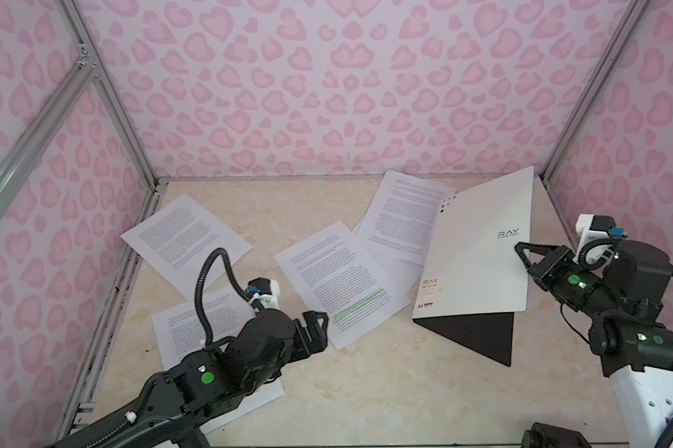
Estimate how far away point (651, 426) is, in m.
0.443
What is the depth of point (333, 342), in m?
0.910
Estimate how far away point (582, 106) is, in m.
1.059
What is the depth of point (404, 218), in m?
1.135
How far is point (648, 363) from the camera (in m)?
0.481
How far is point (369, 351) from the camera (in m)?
0.900
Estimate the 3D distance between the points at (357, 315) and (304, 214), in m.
0.333
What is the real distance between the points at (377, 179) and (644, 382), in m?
0.849
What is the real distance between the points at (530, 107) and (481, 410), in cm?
75.9
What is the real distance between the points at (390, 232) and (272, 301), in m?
0.491
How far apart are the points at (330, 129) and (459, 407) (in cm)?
73.9
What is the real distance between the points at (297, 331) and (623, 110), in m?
0.902
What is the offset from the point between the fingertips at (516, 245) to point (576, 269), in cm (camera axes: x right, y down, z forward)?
4.1, 2.8, -10.7
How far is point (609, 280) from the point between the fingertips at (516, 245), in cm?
18.1
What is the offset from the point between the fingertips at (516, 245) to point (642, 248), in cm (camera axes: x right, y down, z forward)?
8.4, -1.0, -18.1
